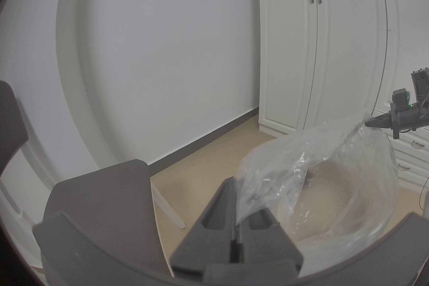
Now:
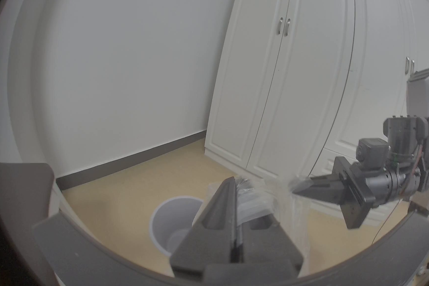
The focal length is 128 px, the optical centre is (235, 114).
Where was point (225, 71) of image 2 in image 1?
[268, 48]
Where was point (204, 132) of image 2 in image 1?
[256, 109]
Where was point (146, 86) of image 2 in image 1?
[199, 77]
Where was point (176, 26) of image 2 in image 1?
[212, 17]
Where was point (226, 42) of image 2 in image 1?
[263, 20]
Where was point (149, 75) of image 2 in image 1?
[200, 67]
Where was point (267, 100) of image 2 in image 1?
[315, 69]
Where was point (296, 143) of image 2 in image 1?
[347, 108]
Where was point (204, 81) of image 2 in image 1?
[247, 62]
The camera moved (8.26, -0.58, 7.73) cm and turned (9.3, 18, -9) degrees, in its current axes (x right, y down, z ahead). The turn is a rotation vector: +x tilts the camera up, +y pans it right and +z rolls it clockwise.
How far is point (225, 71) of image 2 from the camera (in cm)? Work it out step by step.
Same point in image 1: (268, 48)
Lens distortion: too large to triangulate
Depth by eye ~ 85.8 cm
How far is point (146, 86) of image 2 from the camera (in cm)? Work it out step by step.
Same point in image 1: (199, 77)
Lens distortion: too large to triangulate
Depth by eye ~ 65.9 cm
